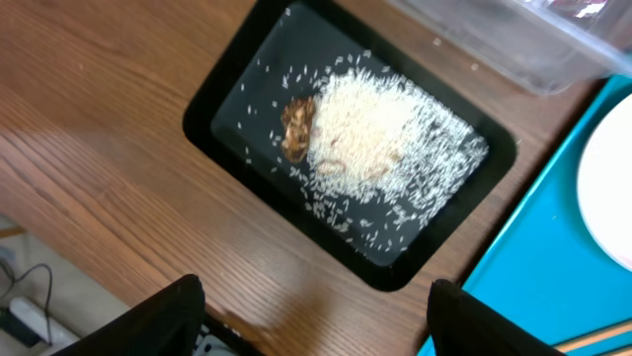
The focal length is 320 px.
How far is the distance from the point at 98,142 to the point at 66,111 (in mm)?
55

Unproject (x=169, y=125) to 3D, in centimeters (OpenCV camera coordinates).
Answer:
(-16.5, -6.0, 35.7)

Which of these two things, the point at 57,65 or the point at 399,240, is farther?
the point at 57,65

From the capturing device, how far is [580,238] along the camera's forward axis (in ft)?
0.993

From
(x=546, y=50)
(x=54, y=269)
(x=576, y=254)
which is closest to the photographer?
(x=546, y=50)

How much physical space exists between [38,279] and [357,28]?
184.0 centimetres

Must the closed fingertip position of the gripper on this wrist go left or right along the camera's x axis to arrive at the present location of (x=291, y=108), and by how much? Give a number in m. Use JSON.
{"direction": "left", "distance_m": 0.023}

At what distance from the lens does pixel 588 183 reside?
0.949 feet

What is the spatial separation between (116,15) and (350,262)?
1.211 feet

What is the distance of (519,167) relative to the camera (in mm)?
307

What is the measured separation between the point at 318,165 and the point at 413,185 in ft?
0.320

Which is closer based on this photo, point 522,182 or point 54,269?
point 522,182

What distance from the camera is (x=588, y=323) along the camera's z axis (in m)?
0.310

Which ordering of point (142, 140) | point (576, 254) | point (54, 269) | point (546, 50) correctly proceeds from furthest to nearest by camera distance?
point (54, 269), point (142, 140), point (576, 254), point (546, 50)

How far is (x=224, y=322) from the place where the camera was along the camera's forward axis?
375 millimetres

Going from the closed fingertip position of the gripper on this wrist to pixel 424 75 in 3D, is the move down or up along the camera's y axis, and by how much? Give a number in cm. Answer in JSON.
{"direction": "up", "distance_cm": 12.6}

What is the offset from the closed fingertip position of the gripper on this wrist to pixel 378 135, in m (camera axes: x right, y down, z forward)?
(0.062, -0.077, 0.224)

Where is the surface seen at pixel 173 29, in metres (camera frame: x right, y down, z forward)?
(-0.156, -0.162, 0.344)

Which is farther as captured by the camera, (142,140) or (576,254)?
(142,140)

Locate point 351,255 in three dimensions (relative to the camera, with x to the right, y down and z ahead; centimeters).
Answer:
(3.4, 7.8, 32.8)

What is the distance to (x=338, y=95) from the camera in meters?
0.321

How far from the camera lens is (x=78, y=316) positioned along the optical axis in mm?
1434

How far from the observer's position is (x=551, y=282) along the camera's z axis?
0.312 meters

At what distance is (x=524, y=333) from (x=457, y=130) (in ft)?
0.902

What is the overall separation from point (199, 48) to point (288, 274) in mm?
263

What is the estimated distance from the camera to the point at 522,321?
1.051 ft

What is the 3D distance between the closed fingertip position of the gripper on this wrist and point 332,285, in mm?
268
